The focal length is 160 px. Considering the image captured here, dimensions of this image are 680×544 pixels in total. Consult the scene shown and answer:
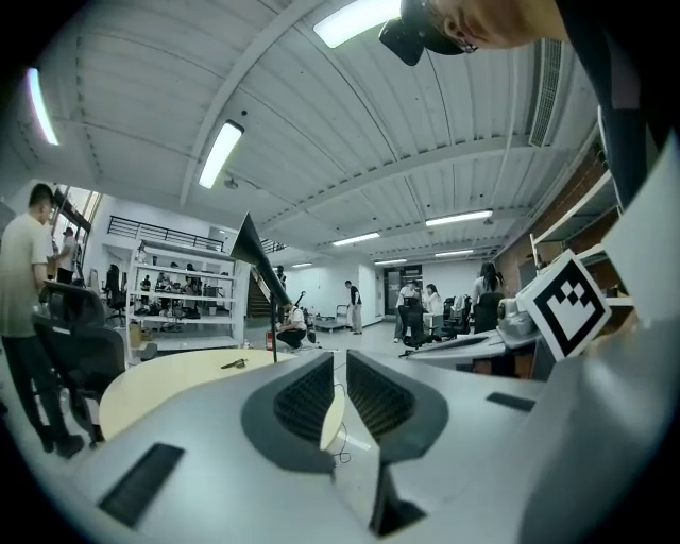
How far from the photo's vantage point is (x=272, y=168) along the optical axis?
2.055 m

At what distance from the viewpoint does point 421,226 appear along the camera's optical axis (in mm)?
3774

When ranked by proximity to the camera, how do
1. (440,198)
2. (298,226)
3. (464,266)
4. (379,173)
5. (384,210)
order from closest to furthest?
(379,173)
(440,198)
(384,210)
(298,226)
(464,266)

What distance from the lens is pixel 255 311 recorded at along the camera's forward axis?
560.1cm

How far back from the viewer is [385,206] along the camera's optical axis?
316.8 centimetres

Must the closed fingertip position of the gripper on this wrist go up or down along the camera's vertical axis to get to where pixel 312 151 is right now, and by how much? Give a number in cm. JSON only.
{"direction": "up", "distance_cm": 162.3}

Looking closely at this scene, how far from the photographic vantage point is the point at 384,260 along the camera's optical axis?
5566 mm

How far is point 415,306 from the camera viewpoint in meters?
2.662

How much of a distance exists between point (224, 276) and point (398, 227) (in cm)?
423.1

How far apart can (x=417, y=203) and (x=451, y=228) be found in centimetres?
177.3

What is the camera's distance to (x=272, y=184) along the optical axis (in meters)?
2.424

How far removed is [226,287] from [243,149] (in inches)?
253.73

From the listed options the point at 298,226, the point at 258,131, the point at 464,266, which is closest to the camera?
the point at 258,131

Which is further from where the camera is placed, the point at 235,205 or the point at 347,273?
the point at 347,273

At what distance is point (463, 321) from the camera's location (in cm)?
311.7

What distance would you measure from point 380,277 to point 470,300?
9.626ft

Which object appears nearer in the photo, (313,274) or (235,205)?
(235,205)

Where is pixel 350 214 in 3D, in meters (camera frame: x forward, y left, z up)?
(3.528, -0.215, 1.304)

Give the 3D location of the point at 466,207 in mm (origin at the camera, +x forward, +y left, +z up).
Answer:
(2837, -2740, 1388)

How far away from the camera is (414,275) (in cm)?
522.5

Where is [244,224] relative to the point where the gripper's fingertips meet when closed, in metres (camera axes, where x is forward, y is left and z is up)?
(0.312, 0.288, 0.191)

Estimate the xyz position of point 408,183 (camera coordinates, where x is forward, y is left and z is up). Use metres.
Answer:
(2.368, -1.128, 1.469)

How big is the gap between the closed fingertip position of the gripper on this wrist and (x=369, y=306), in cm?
540.8

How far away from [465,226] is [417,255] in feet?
6.123

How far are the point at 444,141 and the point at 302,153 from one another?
1835 mm

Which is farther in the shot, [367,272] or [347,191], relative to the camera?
[367,272]

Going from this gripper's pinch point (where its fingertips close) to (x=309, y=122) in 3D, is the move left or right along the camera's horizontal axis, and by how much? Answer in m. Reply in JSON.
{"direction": "left", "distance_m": 0.347}
